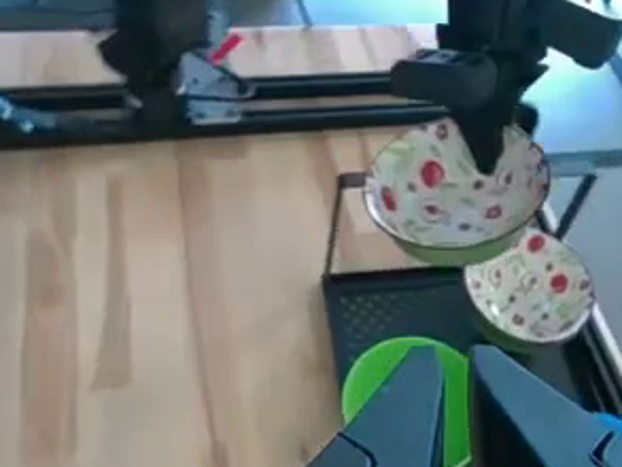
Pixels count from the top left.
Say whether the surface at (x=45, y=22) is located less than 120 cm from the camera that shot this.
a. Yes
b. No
b
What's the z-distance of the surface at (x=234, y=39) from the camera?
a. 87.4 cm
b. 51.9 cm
a
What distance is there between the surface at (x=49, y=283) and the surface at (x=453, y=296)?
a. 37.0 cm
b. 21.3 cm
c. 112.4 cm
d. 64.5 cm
a
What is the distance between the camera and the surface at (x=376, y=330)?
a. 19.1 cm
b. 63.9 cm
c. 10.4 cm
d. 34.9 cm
b
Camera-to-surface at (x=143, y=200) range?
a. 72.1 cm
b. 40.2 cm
a
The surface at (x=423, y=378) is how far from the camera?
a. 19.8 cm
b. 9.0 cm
b
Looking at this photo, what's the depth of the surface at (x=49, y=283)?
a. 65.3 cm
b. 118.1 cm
a
